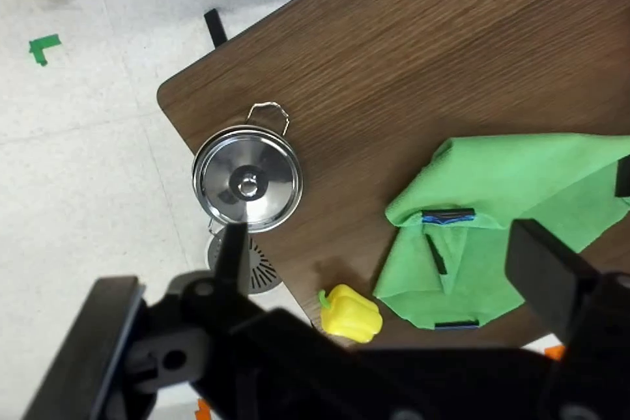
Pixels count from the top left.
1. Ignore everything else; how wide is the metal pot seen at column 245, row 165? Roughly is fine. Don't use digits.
ninety-one millimetres
